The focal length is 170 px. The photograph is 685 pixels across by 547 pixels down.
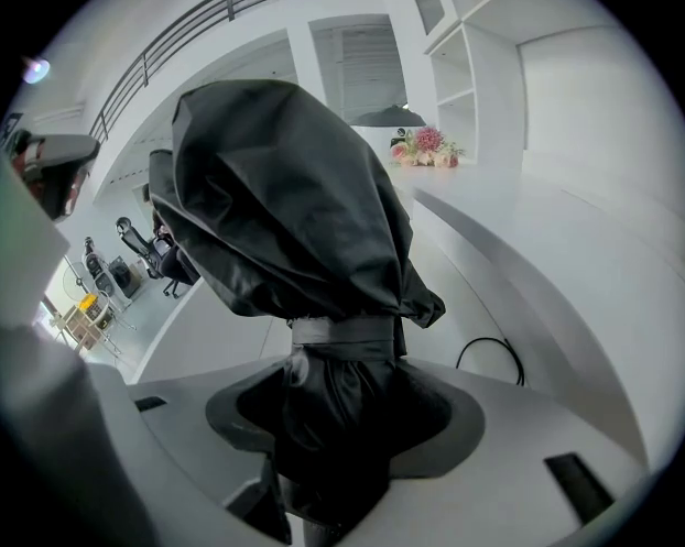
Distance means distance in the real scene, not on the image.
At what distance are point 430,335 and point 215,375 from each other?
194 millimetres

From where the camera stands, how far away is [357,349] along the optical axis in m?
0.083

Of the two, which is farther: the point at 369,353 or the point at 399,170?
the point at 399,170

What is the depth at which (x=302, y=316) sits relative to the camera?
0.089 metres

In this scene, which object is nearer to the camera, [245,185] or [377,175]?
[245,185]

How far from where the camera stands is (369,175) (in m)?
0.079

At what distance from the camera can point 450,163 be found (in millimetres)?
286

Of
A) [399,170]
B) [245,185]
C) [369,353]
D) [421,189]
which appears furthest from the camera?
[399,170]

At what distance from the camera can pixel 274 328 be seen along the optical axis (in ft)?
0.703

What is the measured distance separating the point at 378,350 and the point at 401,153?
0.426 metres

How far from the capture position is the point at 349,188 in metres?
0.076

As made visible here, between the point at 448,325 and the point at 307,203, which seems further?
the point at 448,325

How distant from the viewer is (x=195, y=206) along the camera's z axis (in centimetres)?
6.2

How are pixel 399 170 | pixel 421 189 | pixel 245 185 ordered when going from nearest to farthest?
1. pixel 245 185
2. pixel 421 189
3. pixel 399 170

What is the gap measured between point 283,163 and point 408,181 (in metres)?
0.212

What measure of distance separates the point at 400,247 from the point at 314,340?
72 millimetres

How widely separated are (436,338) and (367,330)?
0.126 metres

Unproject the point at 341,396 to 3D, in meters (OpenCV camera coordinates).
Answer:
(0.000, 0.063, 0.073)

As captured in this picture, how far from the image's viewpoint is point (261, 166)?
2.49 inches

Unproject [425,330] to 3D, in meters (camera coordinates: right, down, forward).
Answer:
(0.095, 0.066, 0.174)

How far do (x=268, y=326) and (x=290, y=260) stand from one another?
18.0cm

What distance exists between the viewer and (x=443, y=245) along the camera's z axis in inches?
10.64

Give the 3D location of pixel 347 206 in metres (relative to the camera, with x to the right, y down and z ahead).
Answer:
(0.002, -0.033, 0.077)
